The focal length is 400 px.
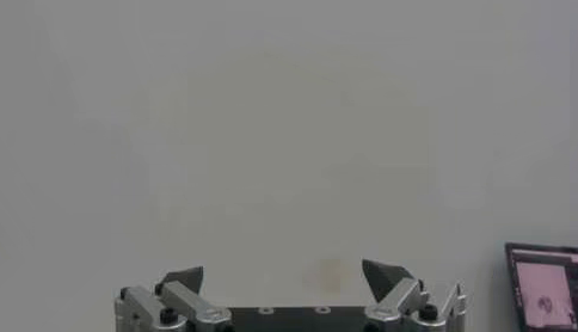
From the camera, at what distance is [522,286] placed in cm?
76.3

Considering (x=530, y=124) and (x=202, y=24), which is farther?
(x=530, y=124)

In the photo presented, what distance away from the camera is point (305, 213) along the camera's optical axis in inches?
29.10

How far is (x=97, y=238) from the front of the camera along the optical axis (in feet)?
2.202

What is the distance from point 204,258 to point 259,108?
293mm

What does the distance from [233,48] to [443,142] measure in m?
0.451

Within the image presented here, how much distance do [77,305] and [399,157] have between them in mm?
646

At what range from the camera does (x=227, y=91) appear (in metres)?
0.728

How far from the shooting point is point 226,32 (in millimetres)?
734

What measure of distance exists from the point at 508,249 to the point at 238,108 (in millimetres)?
586

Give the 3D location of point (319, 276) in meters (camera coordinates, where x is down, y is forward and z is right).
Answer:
(0.205, 0.734, 0.056)

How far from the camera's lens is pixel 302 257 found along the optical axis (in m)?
0.731

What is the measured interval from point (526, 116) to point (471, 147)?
0.146 meters

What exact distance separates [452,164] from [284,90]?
36.5 cm

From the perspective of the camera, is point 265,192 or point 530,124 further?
point 530,124

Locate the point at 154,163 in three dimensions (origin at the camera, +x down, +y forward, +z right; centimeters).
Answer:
(-0.5, 69.9, -24.1)

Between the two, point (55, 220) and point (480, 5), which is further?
point (480, 5)

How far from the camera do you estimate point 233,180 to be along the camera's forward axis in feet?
2.358

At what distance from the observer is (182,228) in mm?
701

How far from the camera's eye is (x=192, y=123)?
713mm

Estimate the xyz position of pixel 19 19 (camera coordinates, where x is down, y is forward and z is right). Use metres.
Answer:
(-0.255, 0.669, -0.470)
